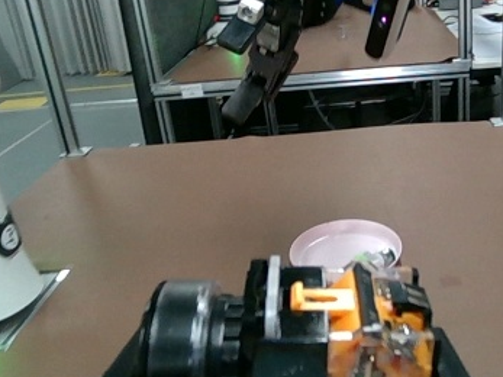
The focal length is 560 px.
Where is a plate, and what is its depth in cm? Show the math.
Pixel: (334, 244)
Edges: (293, 243), (400, 243)
Span in the image = 400 - 293 = 107 px
Physical span ≈ 18.3 cm
Distance from the camera = focal length * physical span / span in the image = 560 * 18.3 / 107 = 95.8 cm
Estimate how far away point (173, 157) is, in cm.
141.0
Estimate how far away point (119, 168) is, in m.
1.366
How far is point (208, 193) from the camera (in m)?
1.198
